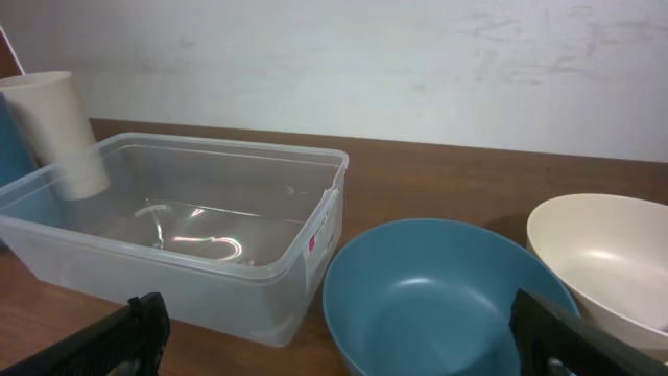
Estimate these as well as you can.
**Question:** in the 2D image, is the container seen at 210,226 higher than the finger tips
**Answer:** Yes.

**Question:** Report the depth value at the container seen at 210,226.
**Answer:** About 42.3 centimetres from the camera.

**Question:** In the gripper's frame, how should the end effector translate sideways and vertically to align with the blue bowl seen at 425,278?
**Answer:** It's 8.6 centimetres right and 13.6 centimetres down in the gripper's frame.

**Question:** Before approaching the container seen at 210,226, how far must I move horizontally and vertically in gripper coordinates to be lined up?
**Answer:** In the gripper's own frame, pointing the fingers straight at the container seen at 210,226 calls for a shift of 15.3 centimetres left and 14.9 centimetres down.

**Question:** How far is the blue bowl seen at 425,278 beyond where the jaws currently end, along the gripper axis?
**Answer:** 17.8 centimetres or so.

